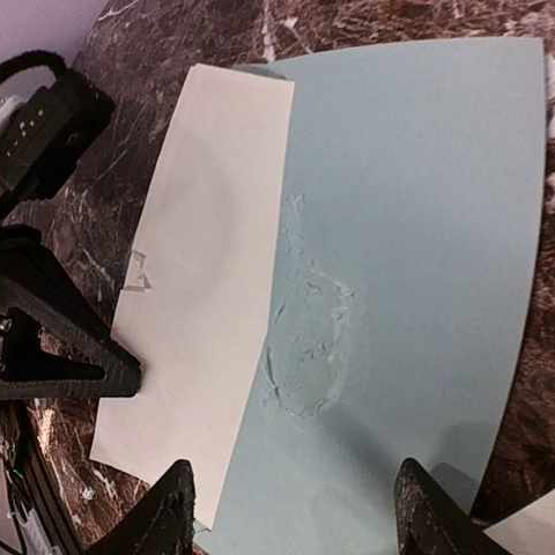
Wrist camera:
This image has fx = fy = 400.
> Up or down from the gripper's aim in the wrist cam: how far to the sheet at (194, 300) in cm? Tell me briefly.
Just 1.0 cm up.
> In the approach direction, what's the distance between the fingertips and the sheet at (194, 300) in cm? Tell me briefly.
About 7.9 cm along the axis.
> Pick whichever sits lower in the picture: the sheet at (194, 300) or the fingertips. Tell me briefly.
In the picture, the fingertips appear lower than the sheet at (194, 300).
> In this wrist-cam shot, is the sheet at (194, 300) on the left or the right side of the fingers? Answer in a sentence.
The answer is left.
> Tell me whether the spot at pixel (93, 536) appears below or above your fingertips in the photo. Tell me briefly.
The spot at pixel (93, 536) appears below the fingertips in the photo.
